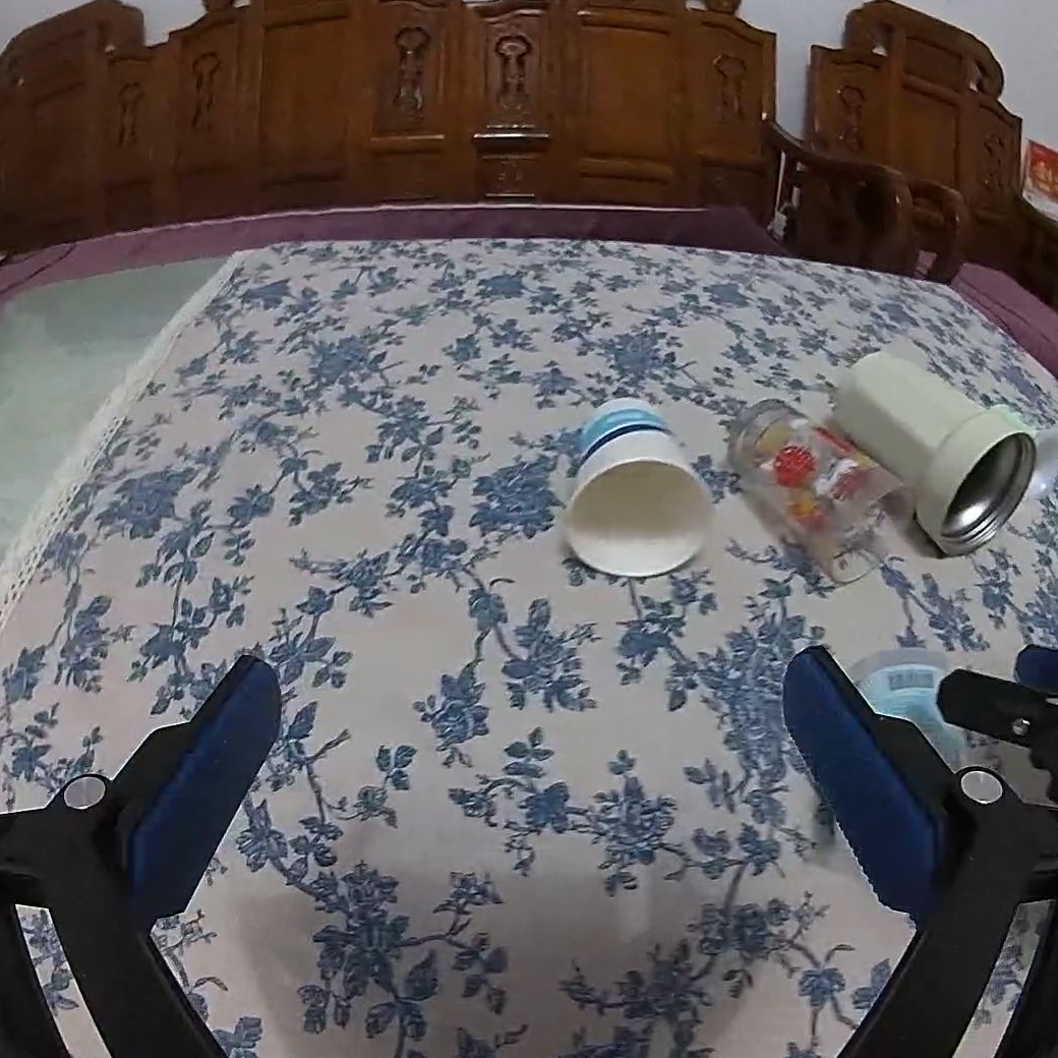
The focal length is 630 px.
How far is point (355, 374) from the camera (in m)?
0.456
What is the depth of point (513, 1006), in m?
0.157
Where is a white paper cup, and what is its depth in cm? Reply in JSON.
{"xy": [639, 508], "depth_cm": 29.8}
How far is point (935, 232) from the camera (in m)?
0.836
